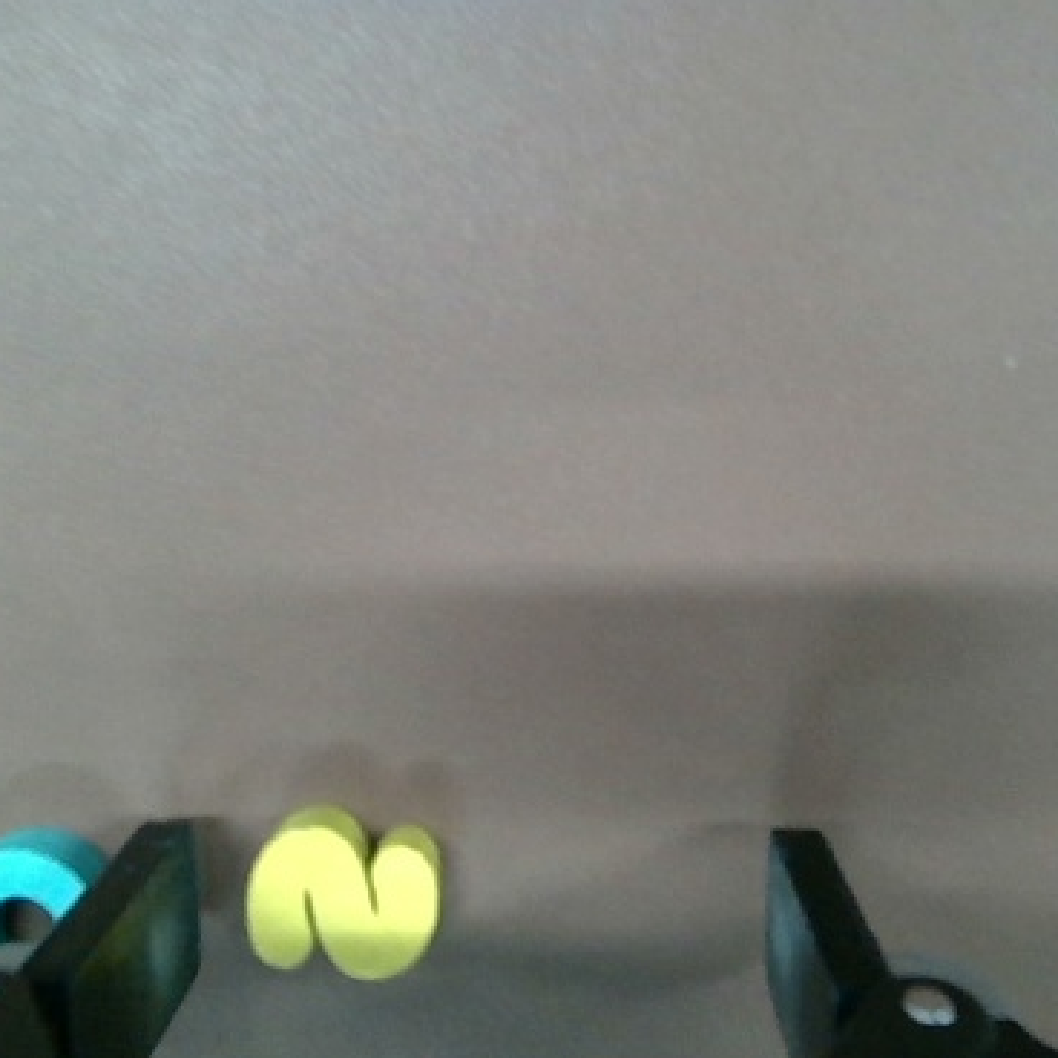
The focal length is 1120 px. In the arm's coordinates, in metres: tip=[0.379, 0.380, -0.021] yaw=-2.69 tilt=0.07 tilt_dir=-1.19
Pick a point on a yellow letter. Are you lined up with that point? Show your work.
Yellow letter: pixel (311, 886)
Spot straight below the gripper: (491, 866)
Gap right in the image: about -0.023 m
Gap up in the image: about 0.006 m
Image right, in the arm's axes = (cos(yaw), sin(yaw)) = (cos(-2.69), sin(-2.69)) = (-0.900, -0.436)
Image up, in the arm's axes = (-sin(yaw), cos(yaw)) = (0.436, -0.900)
Move = gap right * image right + gap up * image up = -0.023 * (-0.900, -0.436) + 0.006 * (0.436, -0.900) = (0.023, 0.005) m
New position = tip + move = (0.379, 0.380) + (0.023, 0.005) = (0.402, 0.385) m
Distance to move = sqrt(0.023^2 + 0.005^2) = 0.024 m
Lined up (within 0.02 m)? 0.024 >= 0.02, so no
